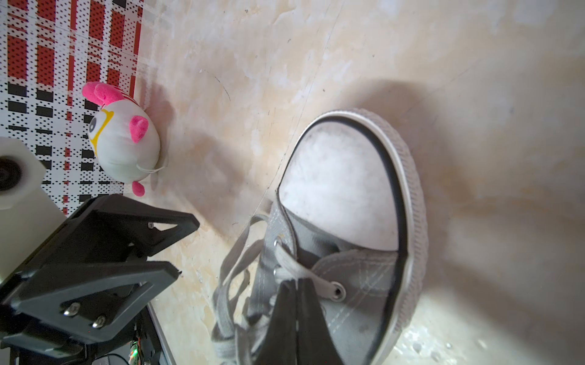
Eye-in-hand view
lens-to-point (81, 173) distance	51.8 cm
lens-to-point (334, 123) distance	10.0 cm
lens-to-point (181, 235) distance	19.2 cm
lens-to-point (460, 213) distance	9.8 cm
